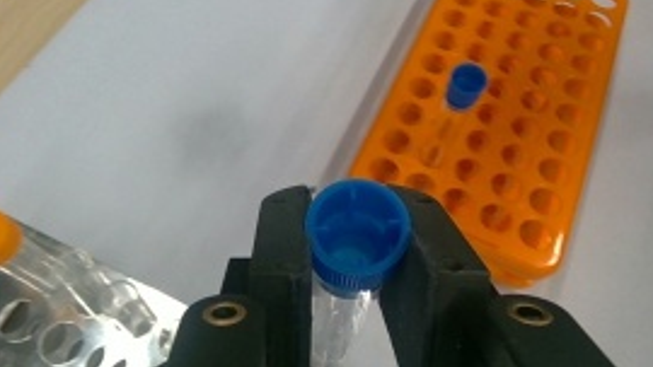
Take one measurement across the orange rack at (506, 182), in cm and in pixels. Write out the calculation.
Actual size ≈ 12.6 cm
Opposite edges: (406, 59), (592, 152)
Apparent size = √((592 − 406)² + (152 − 59)²) = 208 px
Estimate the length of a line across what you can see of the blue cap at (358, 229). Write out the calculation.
Actual size ≈ 2.0 cm
Opposite edges: (348, 179), (371, 288)
Apparent size = √((371 − 348)² + (288 − 179)²) = 111 px
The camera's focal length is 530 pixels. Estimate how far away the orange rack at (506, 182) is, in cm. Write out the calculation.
Distance = focal length × actual size / apparent size = 530 × 12.6 / 208 = 32.1 cm
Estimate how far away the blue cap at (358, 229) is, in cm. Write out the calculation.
Distance = focal length × actual size / apparent size = 530 × 2.0 / 111 = 9.5 cm
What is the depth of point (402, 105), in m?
0.33
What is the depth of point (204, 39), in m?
0.41
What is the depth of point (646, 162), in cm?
36.6
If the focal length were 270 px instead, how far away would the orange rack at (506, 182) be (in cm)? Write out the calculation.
Distance = focal length × actual size / apparent size = 270 × 12.6 / 208 = 16.4 cm
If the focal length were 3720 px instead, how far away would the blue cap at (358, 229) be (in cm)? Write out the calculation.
Distance = focal length × actual size / apparent size = 3720 × 2.0 / 111 = 67.0 cm
